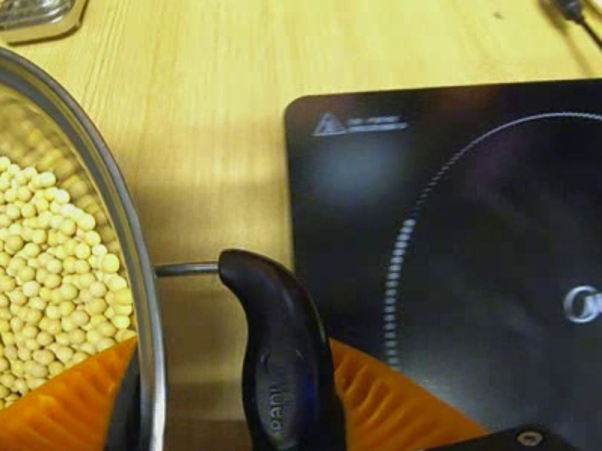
How far away does the spot at pixel 364,433 sit from the point where this was shot in mm? Answer in JSON. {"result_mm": 101}
Let me know the depth of the spot at pixel 44,242. (in mm) Answer in JSON. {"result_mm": 174}
Looking at this photo, what's the depth of the spot at pixel 294,420 in mm? Answer in JSON. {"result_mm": 106}
Let me know the depth of the spot at pixel 0,154. (in mm) Answer in JSON. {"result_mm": 182}
